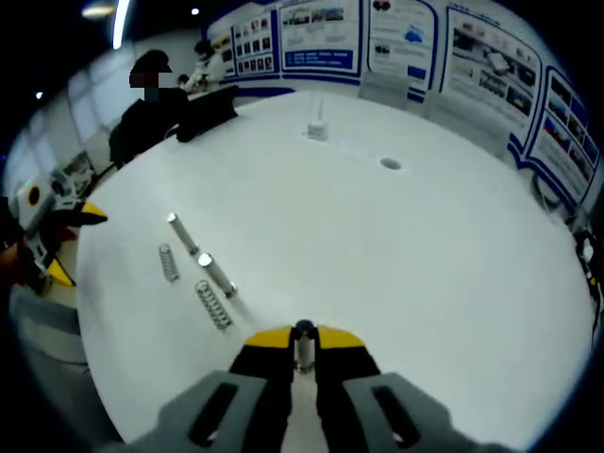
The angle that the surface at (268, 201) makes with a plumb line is 90 degrees.
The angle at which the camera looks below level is 48 degrees.
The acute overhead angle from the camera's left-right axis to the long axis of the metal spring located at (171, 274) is 53 degrees.
